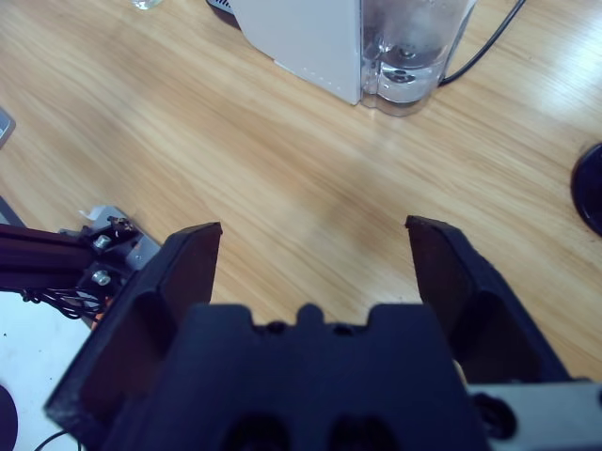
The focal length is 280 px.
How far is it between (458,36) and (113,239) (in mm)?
415

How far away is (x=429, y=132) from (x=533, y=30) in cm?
16.9

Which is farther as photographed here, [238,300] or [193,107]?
[193,107]

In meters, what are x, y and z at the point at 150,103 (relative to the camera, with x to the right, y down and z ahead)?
(-0.216, -0.185, 0.379)

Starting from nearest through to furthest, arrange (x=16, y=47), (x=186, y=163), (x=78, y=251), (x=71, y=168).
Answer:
(x=78, y=251), (x=186, y=163), (x=71, y=168), (x=16, y=47)

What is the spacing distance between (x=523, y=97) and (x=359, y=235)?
229 mm

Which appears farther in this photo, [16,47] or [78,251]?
[16,47]

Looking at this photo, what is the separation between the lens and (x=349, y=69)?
0.27 metres

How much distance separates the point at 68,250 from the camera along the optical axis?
280mm

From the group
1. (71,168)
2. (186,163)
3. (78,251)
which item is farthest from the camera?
(71,168)

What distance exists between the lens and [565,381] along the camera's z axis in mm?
52

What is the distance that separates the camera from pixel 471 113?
0.990ft

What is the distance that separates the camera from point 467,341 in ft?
0.27

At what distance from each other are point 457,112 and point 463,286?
11.70 inches

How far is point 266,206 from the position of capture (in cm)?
32.6

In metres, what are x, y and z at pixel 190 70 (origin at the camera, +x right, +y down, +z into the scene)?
(-0.160, -0.228, 0.376)

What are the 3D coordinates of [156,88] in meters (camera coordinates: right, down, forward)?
(-0.209, -0.206, 0.381)

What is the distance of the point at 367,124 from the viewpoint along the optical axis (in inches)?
12.63

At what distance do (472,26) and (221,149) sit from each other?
32.9 centimetres

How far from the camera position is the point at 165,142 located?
36.5 cm

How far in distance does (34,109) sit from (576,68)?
2.400 feet

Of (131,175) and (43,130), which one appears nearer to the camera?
(131,175)

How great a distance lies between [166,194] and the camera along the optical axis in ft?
1.16
